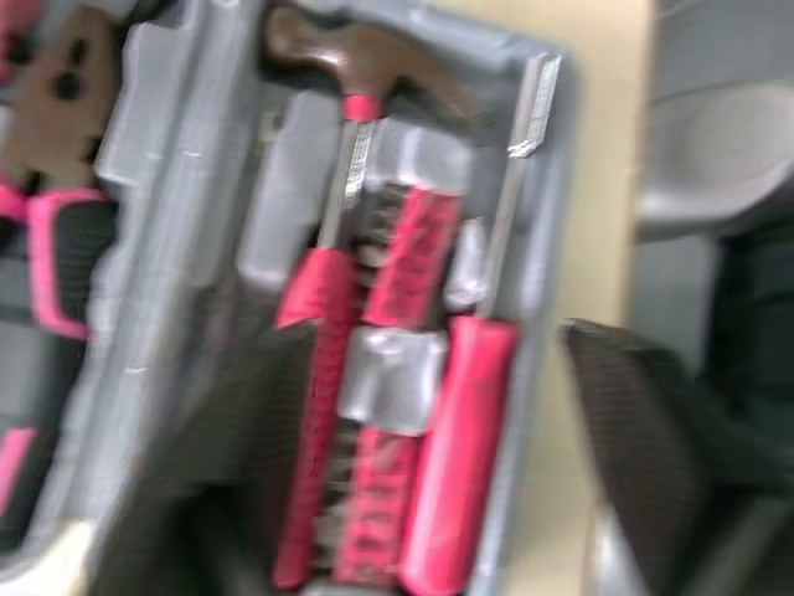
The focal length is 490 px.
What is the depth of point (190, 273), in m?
0.144
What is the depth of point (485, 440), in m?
0.153
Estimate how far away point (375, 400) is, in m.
0.154
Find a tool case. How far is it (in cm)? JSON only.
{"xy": [218, 198], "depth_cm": 15.0}
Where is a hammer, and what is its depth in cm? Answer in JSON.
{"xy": [367, 56], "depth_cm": 16.4}
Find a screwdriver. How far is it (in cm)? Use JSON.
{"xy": [459, 450], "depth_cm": 15.0}
